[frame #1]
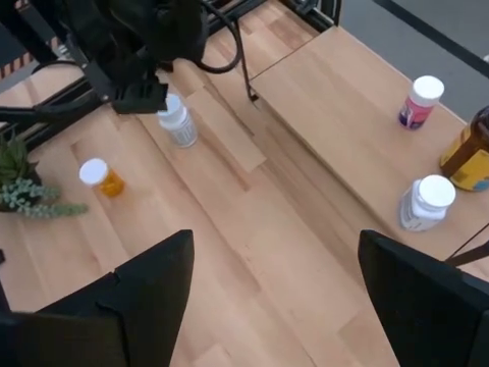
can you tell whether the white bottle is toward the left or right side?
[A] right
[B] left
[A]
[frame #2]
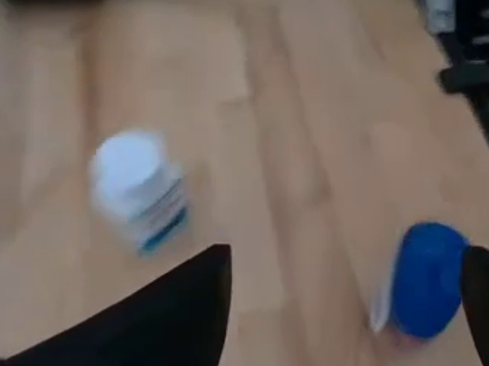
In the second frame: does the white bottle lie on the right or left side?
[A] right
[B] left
[B]
